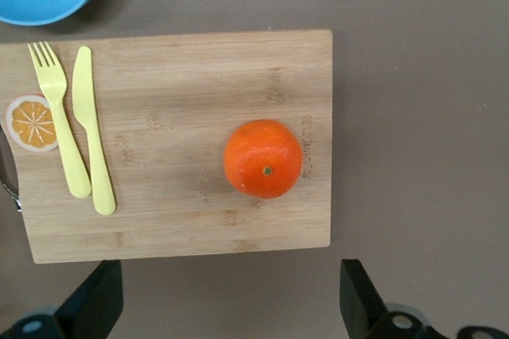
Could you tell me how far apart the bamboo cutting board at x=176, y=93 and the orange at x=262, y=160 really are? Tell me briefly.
Approximately 11.1 cm.
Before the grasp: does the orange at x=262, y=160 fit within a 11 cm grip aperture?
yes
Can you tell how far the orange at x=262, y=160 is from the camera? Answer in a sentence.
I'd say 33.3 cm.
